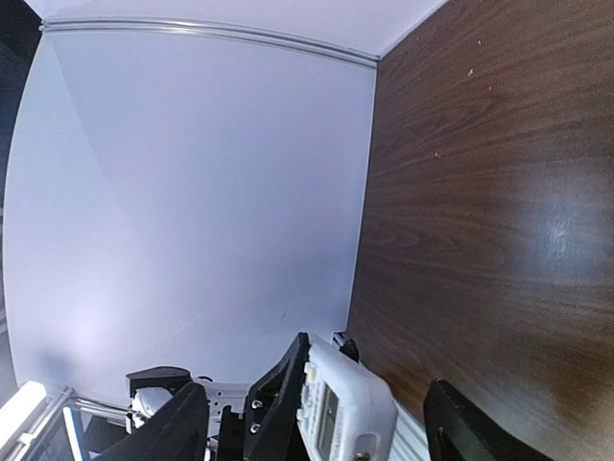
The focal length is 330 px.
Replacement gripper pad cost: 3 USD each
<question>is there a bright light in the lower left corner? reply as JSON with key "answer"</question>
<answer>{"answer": "yes"}</answer>
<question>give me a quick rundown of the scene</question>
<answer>A dark brown wood-grain surface fills the right side, with a large white panel edged by a metal rail on the left. At the bottom there are black gripper fingers, a white device and some black and white mechanical parts. The view looks tilted.</answer>
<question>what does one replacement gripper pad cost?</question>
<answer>A replacement gripper pad costs 3 USD.</answer>
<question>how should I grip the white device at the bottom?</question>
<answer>By its sides, gently</answer>
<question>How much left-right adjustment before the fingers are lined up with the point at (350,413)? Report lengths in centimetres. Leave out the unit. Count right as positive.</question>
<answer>1.1</answer>
